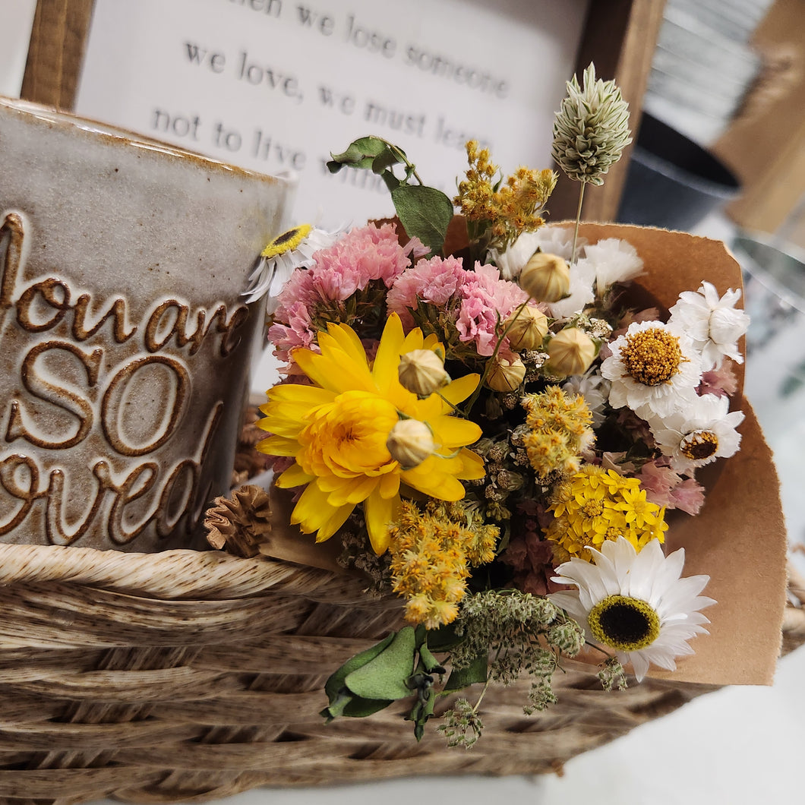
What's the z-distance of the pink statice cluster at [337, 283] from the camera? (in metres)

0.261 metres

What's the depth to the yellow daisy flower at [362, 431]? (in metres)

0.233 metres

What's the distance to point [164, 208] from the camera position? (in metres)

0.247 metres

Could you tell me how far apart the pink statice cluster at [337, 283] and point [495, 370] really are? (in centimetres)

4.7 centimetres

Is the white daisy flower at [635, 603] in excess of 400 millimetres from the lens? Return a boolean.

false

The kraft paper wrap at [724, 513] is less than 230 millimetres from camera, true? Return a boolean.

false

